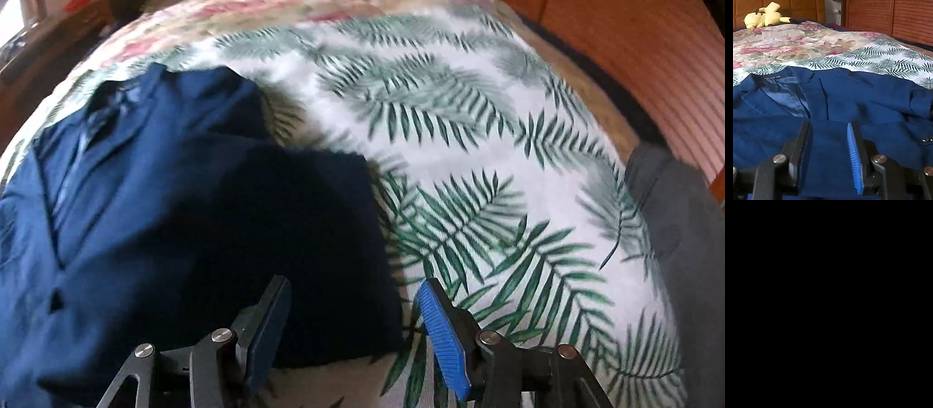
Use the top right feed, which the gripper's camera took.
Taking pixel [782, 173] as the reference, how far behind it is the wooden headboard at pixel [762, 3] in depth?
1416 mm, approximately.

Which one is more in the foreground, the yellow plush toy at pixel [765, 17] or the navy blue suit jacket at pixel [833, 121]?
The navy blue suit jacket, it seems.

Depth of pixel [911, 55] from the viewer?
I'd say 649 mm.

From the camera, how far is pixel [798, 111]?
About 346 mm.

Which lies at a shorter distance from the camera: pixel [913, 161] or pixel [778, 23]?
Looks like pixel [913, 161].

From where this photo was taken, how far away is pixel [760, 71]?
About 563 mm.

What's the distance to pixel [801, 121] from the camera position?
Maybe 304 mm.

